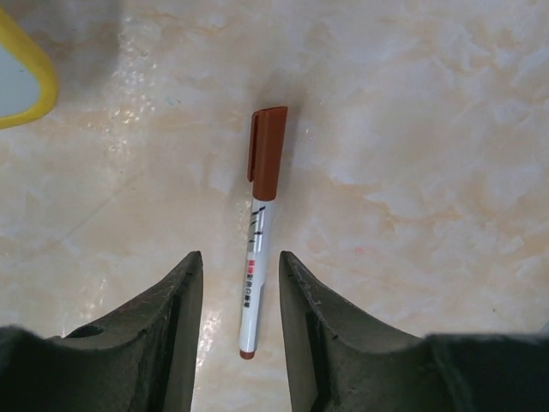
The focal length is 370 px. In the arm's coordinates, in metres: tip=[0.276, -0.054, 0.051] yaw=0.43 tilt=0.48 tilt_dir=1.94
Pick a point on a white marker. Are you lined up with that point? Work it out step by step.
White marker: pixel (270, 118)
Going straight down, the gripper lands at: (240, 220)
Gap right in the picture: about 0.013 m
Gap up in the picture: about 0.051 m
Picture right, in the arm's axes = (cos(yaw), sin(yaw)) = (cos(0.43), sin(0.43)) = (0.909, 0.417)
Picture up, in the arm's axes = (-sin(yaw), cos(yaw)) = (-0.417, 0.909)
Move = gap right * picture right + gap up * picture up = 0.013 * (0.909, 0.417) + 0.051 * (-0.417, 0.909) = (-0.009, 0.052) m
New position = tip + move = (0.276, -0.054) + (-0.009, 0.052) = (0.267, -0.002) m
Length of the move = sqrt((-0.009)^2 + 0.052^2) = 0.053 m
Lined up (within 0.02 m)? 0.053 >= 0.02, so no
